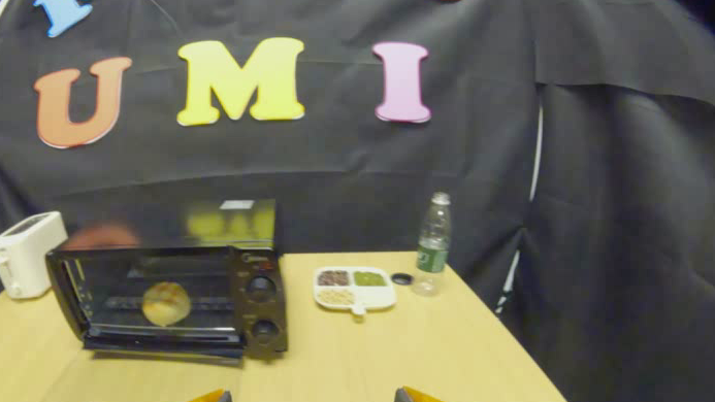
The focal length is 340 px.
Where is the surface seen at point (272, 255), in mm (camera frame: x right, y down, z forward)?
(-103, 74, 389)

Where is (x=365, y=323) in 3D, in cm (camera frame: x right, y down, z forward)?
(1.8, 23.1, 52.1)

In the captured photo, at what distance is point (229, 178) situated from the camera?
88.1cm

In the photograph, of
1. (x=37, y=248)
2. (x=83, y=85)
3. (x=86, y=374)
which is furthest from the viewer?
(x=83, y=85)

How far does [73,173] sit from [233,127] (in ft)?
1.636

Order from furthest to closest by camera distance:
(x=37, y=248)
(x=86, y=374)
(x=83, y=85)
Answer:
(x=83, y=85) → (x=37, y=248) → (x=86, y=374)

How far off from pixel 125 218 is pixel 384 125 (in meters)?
0.727

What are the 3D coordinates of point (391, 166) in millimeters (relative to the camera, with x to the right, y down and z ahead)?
(101, -117, 965)

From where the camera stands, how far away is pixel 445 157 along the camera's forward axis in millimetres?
985

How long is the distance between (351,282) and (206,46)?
852 millimetres

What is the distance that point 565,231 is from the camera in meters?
0.847

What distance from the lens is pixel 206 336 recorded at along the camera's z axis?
39.9 centimetres

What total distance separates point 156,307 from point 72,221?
1.997 ft

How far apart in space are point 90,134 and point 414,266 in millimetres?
970

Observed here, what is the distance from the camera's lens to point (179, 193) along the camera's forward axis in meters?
0.846

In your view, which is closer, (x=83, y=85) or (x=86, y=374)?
(x=86, y=374)

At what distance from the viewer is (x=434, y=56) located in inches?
37.05

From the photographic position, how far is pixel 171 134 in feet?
2.688

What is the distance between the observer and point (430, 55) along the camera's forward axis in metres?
0.940

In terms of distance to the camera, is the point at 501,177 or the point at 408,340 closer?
the point at 408,340

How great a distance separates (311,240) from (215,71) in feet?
2.108

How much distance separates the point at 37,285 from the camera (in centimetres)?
44.9

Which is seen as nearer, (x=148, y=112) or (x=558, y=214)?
(x=148, y=112)
